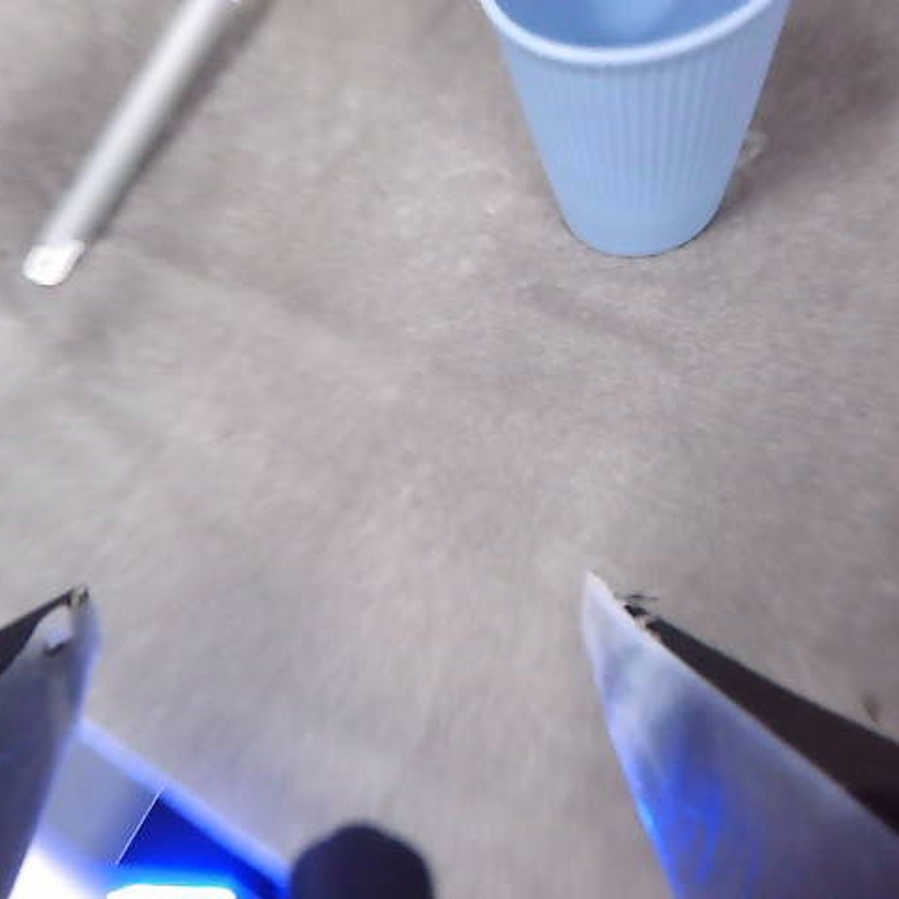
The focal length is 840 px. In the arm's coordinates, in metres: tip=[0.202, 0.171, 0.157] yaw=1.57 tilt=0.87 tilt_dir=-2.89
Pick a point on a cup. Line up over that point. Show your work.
Cup: pixel (635, 118)
Where the gripper would land: (476, 739)
Error right in the image ≈ 0.064 m
Error up in the image ≈ 0.141 m
Image right, in the arm's axes = (cos(yaw), sin(yaw)) = (cos(1.57), sin(1.57)) = (0.001, 1.000)
Image up, in the arm's axes = (-sin(yaw), cos(yaw)) = (-1.000, 0.001)
Move = error right × image right + error up × image up = 0.064 × (0.001, 1.000) + 0.141 × (-1.000, 0.001) = (-0.141, 0.064) m
Target = tip + move = (0.202, 0.171) + (-0.141, 0.064) = (0.061, 0.235) m
Length of the move = √((-0.141)² + 0.064²) = 0.155 m
Lined up to begin with (within 0.02 m)? 0.155 ≥ 0.02, so no
